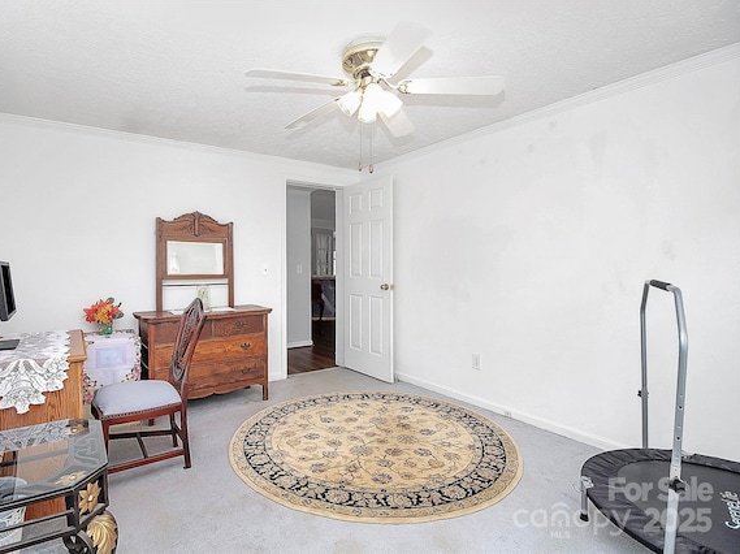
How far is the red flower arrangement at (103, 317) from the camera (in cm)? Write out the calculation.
Edge pixels: (83, 314), (123, 314)
True size ≈ 31.8 cm
Size in the image = 123 − 83 = 40 px
Focal length ≈ 410 px
Distance = focal length × true size ÷ size in the image = 410 × 31.8 ÷ 40 = 325.9 cm
